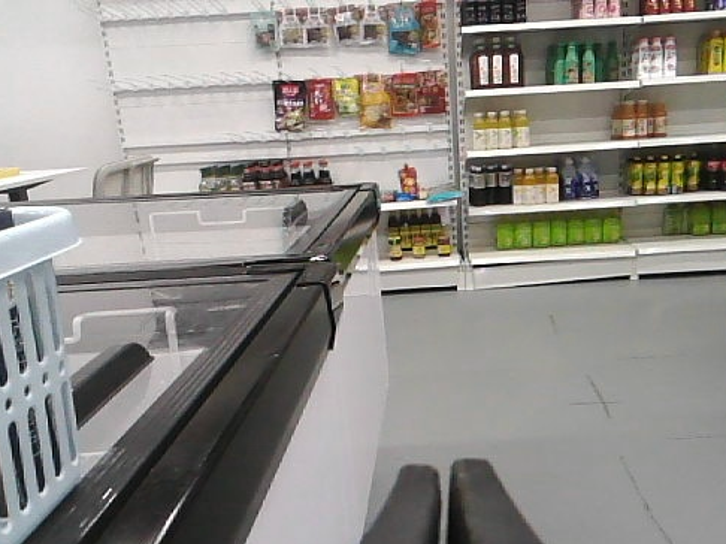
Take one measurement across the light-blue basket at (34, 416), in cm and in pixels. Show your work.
True size ≈ 16.2 cm
Opposite edges: (34, 208), (34, 531)
Size in pixels = 531 - 208 = 323 px
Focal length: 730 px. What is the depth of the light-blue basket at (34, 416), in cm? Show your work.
Distance = focal length · true size / size in pixels = 730 · 16.2 / 323 = 36.6 cm
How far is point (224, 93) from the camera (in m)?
4.076
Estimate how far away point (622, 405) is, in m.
2.484
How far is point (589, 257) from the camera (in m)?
3.968
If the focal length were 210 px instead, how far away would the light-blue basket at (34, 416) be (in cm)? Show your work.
Distance = focal length · true size / size in pixels = 210 · 16.2 / 323 = 10.5 cm
